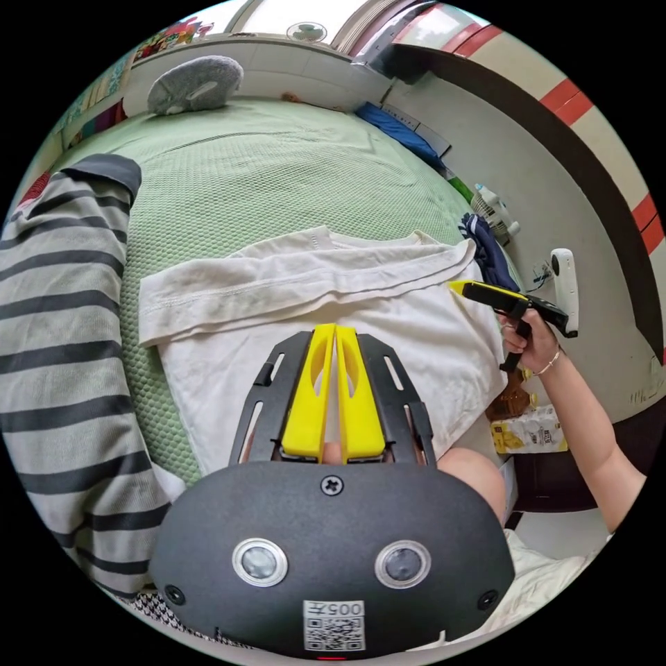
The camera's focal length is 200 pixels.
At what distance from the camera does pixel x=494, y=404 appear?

~104.9 cm.

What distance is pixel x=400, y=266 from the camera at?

~29.2 cm.

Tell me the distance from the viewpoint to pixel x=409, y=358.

~24.6 cm.

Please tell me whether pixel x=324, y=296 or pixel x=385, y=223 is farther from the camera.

Pixel x=385, y=223.

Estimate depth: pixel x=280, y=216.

~25.2 cm.

